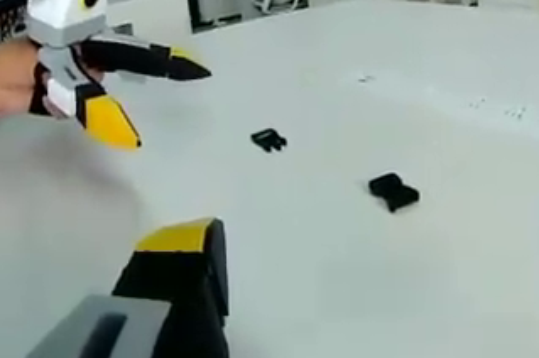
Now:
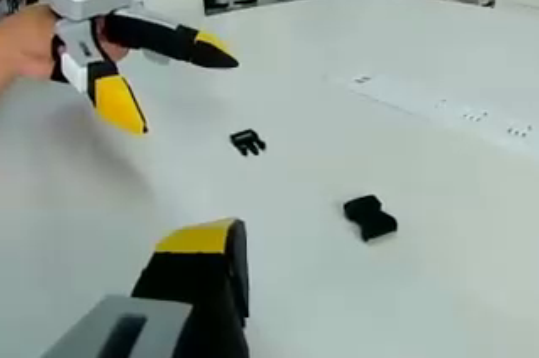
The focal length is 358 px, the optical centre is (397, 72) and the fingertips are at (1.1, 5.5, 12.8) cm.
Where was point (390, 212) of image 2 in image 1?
[411, 185]
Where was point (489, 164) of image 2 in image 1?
[492, 142]
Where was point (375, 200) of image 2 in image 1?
[396, 176]
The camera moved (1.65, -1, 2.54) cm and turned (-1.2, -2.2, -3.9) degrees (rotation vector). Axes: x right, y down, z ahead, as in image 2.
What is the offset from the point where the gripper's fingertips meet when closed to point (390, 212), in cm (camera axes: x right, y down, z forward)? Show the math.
In image 1: (411, 185)
Lens distortion: too large to triangulate
Depth: about 19.1 cm
Right of the camera: about -0.4 cm
Down from the camera: about 7.9 cm
Offset = (right, down, depth) - fingertips = (-0.4, 7.9, 19.1) - (1.1, 5.5, 12.8) = (-1.5, 2.4, 6.3) cm
Between the fingers? no
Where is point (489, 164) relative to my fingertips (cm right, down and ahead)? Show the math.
In image 1: (492, 142)
Lens distortion: small
Without the rotation = (492, 142) rotated by (1.2, 2.2, 3.9) degrees = (502, 142)
Parallax in y = 142 - 164 = -22 px
Pixels from centre = 142 - 72 = 70 px
Depth = (focal length * move down - pixels from centre * move ahead) / parallax = (358 * (-1) - 70 * 2.54) / (-22) = (-358 - 177.8) / (-22) = -535.8 / (-22) = 24.4 cm
Right of the camera: about 6.6 cm
Down from the camera: about 6.6 cm
Offset = (right, down, depth) - fingertips = (6.6, 6.6, 24.4) - (1.1, 5.5, 12.8) = (5.5, 1.1, 11.6) cm
Between the fingers? no
